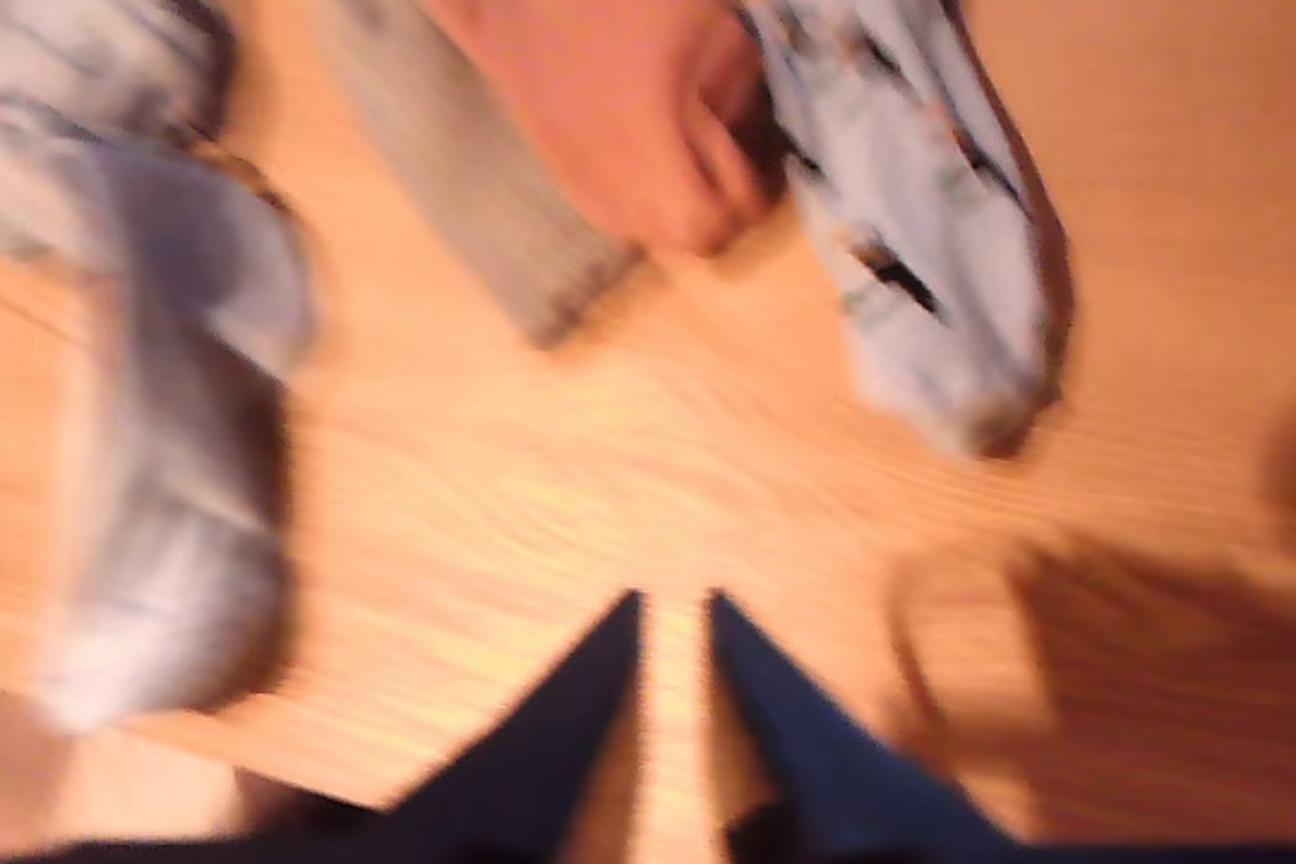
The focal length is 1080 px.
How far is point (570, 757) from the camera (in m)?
0.090
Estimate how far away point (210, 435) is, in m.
0.289
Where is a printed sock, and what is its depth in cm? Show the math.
Position in the image: (910, 178)
Opposite edges: (796, 151), (984, 93)
Span in the image = √((984 - 796)² + (151 - 93)²) = 197 px
Physical span ≈ 4.9 cm
Depth = focal length · physical span / span in the image = 1080 · 4.9 / 197 = 26.9 cm
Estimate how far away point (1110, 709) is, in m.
0.248
